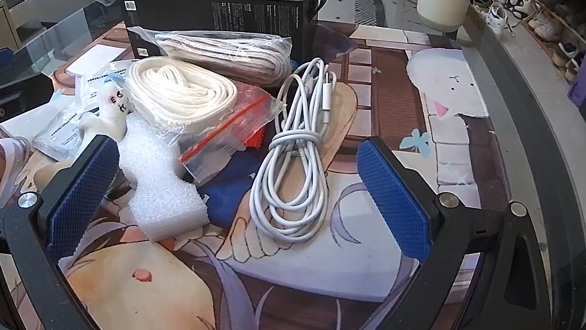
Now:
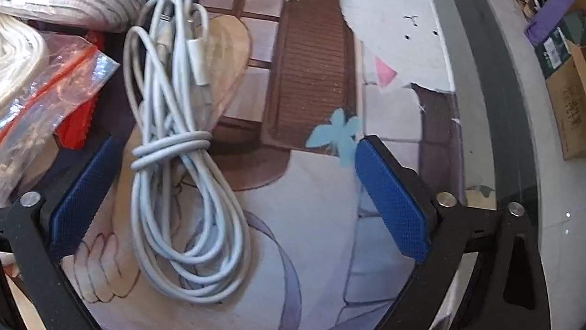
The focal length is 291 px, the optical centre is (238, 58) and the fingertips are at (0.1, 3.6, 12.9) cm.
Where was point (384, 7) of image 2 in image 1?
[436, 73]
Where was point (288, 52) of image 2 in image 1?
[380, 100]
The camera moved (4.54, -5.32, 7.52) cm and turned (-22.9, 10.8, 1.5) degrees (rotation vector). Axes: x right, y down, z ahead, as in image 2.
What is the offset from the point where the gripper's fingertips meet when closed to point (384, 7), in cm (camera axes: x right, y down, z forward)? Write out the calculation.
Same point in image 1: (436, 73)
Lens distortion: too large to triangulate
Estimated depth ≈ 17.0 cm
Right of the camera ≈ 9.5 cm
Down from the camera ≈ -3.3 cm
Offset = (right, down, depth) - fingertips = (9.5, -3.3, 17.0) - (0.1, 3.6, 12.9) = (9.4, -6.9, 4.1) cm
Between the fingers? no
